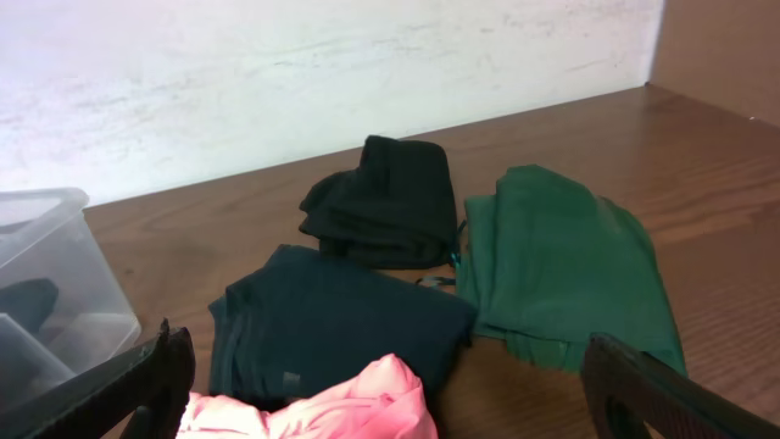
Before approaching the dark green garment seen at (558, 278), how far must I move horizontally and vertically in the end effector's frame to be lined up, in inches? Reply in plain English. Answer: Aligning the claw with the dark green garment seen at (558, 278) in the tool frame takes 4.5 in to the right and 2.9 in down.
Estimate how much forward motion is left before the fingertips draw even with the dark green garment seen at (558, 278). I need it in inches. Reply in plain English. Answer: Something like 5.9 in.
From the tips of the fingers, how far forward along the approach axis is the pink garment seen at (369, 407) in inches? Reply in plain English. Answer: Still 2.9 in.
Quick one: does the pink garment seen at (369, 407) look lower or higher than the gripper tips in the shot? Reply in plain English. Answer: In the shot, the pink garment seen at (369, 407) appears lower than the gripper tips.
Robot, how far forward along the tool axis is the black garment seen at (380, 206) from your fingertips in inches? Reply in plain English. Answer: Roughly 10.1 in ahead of the tips.
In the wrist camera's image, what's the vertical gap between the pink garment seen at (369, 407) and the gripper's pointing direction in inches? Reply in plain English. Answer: Shift 4.1 in down to line up.
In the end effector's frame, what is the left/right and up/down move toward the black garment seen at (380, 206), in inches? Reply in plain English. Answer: Aligning the claw with the black garment seen at (380, 206) in the end effector's frame takes 0.3 in to the left and 2.7 in down.
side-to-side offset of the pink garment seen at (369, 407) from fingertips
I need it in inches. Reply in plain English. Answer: It comes to 0.4 in to the left.
